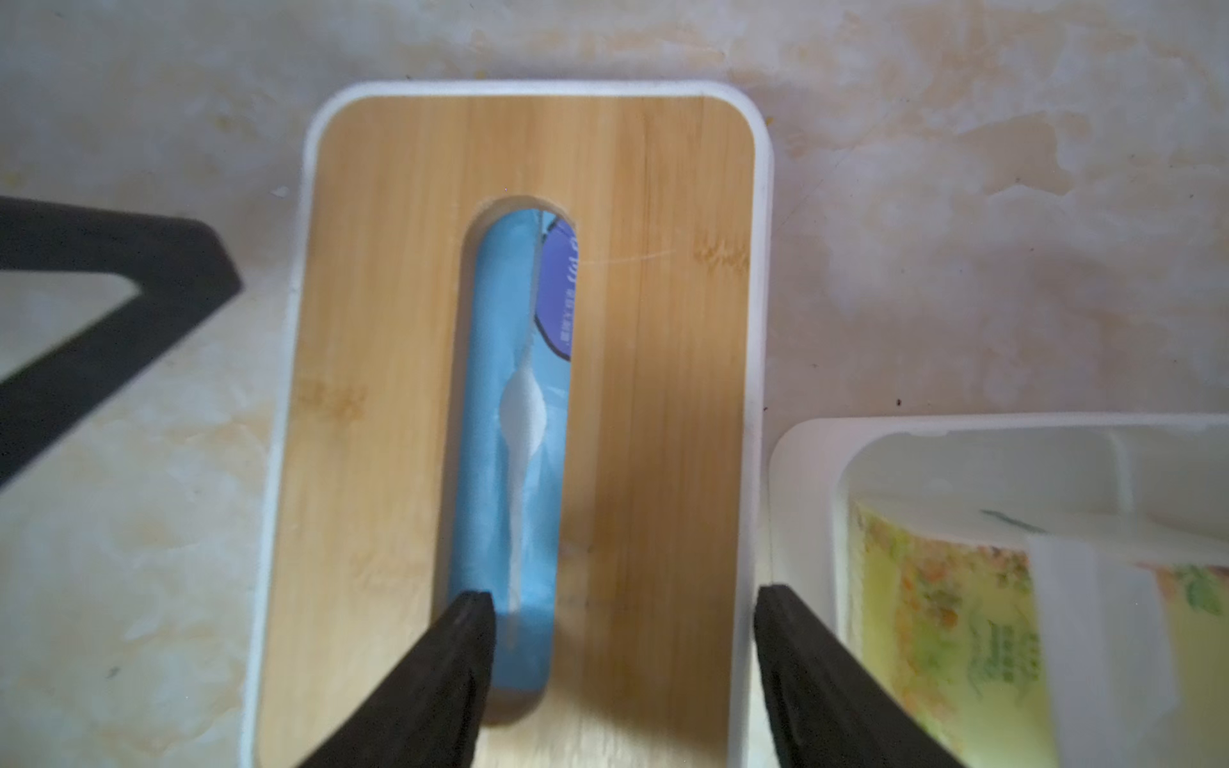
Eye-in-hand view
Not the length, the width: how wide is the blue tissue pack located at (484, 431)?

2.9cm, roughly.

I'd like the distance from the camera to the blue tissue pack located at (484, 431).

Roughly 11.4cm.

